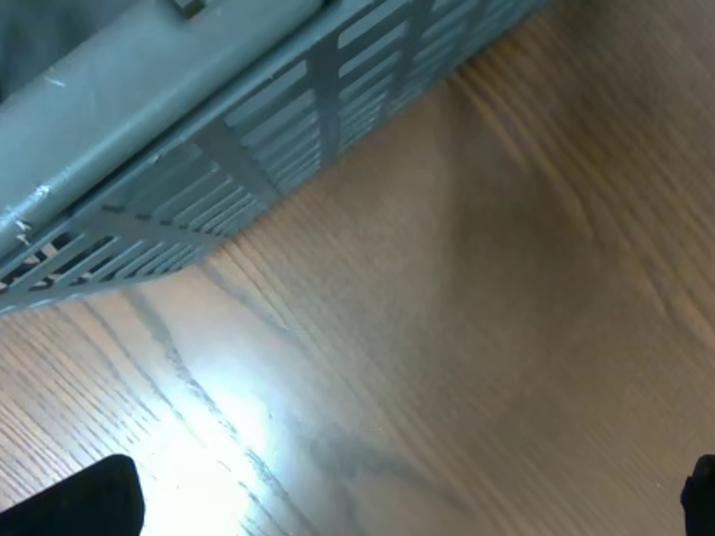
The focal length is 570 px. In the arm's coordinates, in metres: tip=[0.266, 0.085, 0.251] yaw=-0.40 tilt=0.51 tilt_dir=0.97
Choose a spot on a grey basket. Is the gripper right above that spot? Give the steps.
Grey basket: pixel (179, 124)
Going straight down, the gripper lands at: (359, 360)
Error right in the image ≈ -0.046 m
Error up in the image ≈ 0.071 m
Image right, in the arm's axes = (cos(yaw), sin(yaw)) = (cos(-0.40), sin(-0.40)) = (0.921, -0.389)
Image up, in the arm's axes = (-sin(yaw), cos(yaw)) = (0.389, 0.921)
Move = error right * image right + error up * image up = -0.046 * (0.921, -0.389) + 0.071 * (0.389, 0.921) = (-0.015, 0.083) m
Target = tip + move = (0.266, 0.085) + (-0.015, 0.083) = (0.251, 0.168) m
Length of the move = sqrt((-0.015)^2 + 0.083^2) = 0.084 m
Lined up (within 0.02 m)? 0.084 >= 0.02, so no
